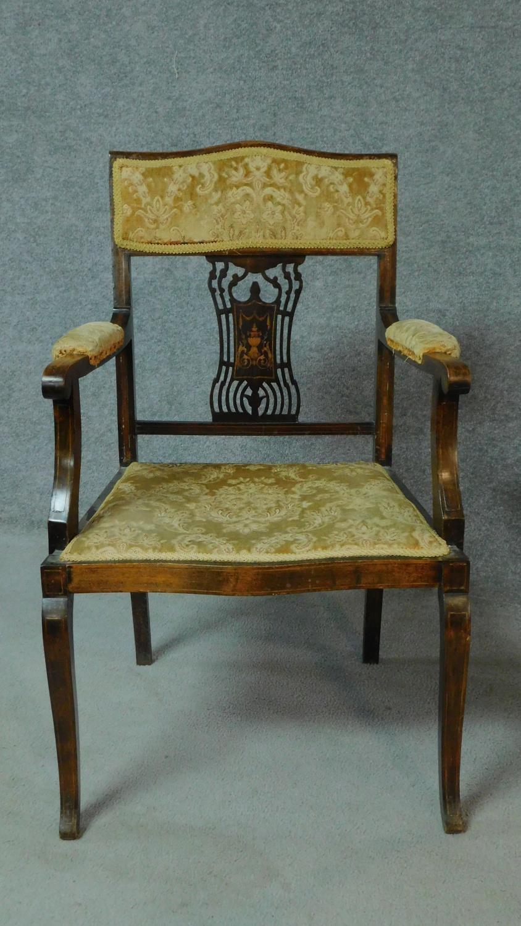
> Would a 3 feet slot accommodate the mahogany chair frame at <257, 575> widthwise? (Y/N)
Y.
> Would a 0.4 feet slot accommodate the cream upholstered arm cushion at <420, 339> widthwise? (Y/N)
Y.
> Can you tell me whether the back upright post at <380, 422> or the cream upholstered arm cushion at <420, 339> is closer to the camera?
cream upholstered arm cushion
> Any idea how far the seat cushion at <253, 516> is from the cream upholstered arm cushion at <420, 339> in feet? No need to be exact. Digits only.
1
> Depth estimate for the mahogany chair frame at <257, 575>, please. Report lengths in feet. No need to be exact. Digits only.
6
